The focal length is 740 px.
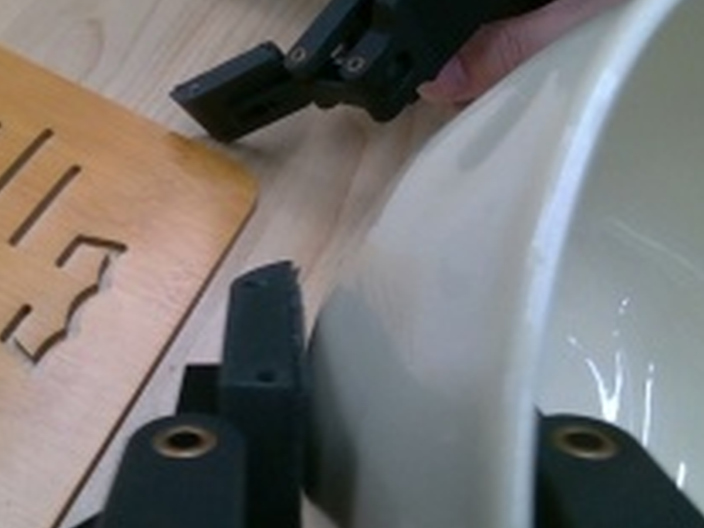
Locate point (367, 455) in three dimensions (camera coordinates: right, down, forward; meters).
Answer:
(0.002, 0.022, 0.084)

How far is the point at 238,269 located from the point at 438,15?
9.2cm

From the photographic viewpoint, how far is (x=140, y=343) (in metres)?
0.197

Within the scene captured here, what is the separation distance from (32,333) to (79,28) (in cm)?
12.5

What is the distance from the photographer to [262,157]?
24.8cm

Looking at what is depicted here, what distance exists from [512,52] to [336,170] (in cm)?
6.7

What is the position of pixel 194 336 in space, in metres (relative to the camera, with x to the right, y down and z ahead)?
(-0.045, 0.021, 0.206)

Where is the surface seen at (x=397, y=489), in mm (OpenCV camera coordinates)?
(5, 24, 78)

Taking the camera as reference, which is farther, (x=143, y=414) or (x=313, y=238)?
(x=313, y=238)

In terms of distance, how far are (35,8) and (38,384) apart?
0.148 meters

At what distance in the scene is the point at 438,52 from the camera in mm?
212

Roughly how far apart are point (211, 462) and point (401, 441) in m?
0.021

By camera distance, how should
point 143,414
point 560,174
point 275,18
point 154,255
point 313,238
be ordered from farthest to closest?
1. point 275,18
2. point 313,238
3. point 154,255
4. point 143,414
5. point 560,174

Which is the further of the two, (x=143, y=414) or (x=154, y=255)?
(x=154, y=255)

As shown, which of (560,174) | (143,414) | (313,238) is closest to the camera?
(560,174)

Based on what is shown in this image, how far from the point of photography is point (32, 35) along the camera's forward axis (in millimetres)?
250

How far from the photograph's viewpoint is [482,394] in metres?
0.070

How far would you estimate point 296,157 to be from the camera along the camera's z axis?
0.252 m

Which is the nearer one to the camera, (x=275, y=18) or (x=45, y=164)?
(x=45, y=164)

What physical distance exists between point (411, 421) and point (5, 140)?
189 millimetres

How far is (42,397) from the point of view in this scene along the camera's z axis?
0.593ft

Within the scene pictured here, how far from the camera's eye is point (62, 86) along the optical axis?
0.779ft

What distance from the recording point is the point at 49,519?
0.166 m
